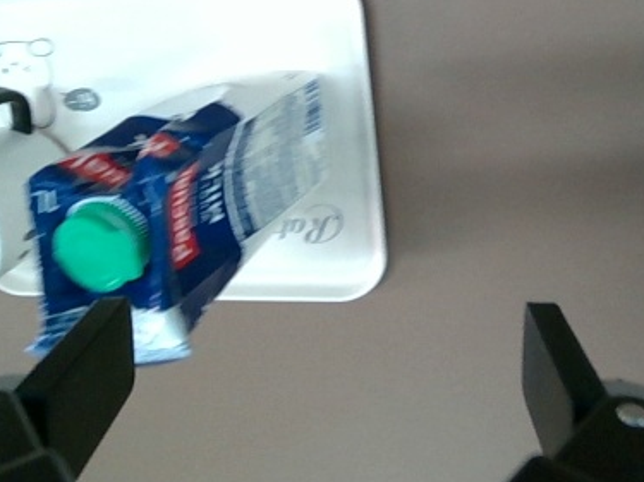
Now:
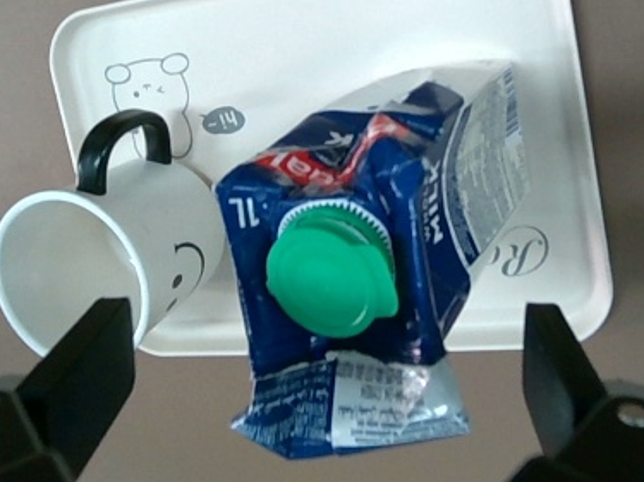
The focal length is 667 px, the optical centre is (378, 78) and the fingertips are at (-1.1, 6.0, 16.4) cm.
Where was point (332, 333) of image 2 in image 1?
[96, 289]
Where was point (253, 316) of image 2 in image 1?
[46, 274]
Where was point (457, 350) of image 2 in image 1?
[244, 300]
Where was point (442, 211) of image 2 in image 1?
[223, 199]
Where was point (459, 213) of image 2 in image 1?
[240, 199]
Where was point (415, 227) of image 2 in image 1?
[161, 219]
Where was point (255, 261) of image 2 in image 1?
[48, 237]
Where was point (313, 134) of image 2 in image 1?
[123, 136]
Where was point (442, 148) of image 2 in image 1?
[218, 154]
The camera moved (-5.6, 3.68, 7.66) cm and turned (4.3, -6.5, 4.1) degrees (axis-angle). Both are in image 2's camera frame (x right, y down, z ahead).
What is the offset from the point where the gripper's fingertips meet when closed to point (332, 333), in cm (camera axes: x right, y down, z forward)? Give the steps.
Match in image 1: (96, 289)
Lens distortion: small
Corrected for the turn = (96, 289) rotated by (-4.3, 6.5, -4.1) degrees = (192, 353)
Shift in x = 192 - 332 = -140 px
Pixels from centre = 192 - 378 = -186 px
Depth = (focal length * move right - pixels from centre * move ahead) / shift = (667 * (-5.6) - (-186) * 7.66) / (-140) = (-3735.2 - (-1424.76)) / (-140) = -2310.44 / (-140) = 16.5 cm
Right of the camera = (x - centre x) * depth / focal length = (332 - 378) * 16.5 / 667 = -1.1 cm
Down from the camera = (y - centre y) * depth / focal length = (333 - 78) * 16.5 / 667 = 6.3 cm
Offset = (right, down, depth) - fingertips = (-1.1, 6.3, 16.5) - (-1.1, 6.0, 16.4) = (0.0, 0.3, 0.1) cm
If I closed now, would that point be between the fingertips? yes
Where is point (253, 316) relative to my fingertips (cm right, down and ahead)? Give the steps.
Match in image 1: (46, 274)
Lens distortion: small
Corrected for the turn = (46, 274) rotated by (-4.3, 6.5, -4.1) degrees = (145, 339)
Shift in x = 145 - 253 = -108 px
Pixels from centre = 145 - 378 = -233 px
Depth = (focal length * move right - pixels from centre * move ahead) / shift = (667 * (-5.6) - (-233) * 7.66) / (-108) = (-3735.2 - (-1784.78)) / (-108) = -1950.42 / (-108) = 18.1 cm
Right of the camera = (x - centre x) * depth / focal length = (253 - 378) * 18.1 / 667 = -3.4 cm
Down from the camera = (y - centre y) * depth / focal length = (316 - 78) * 18.1 / 667 = 6.5 cm
Offset = (right, down, depth) - fingertips = (-3.4, 6.5, 18.1) - (-1.1, 6.0, 16.4) = (-2.3, 0.5, 1.7) cm
If I closed now, would that point be between the fingertips? no
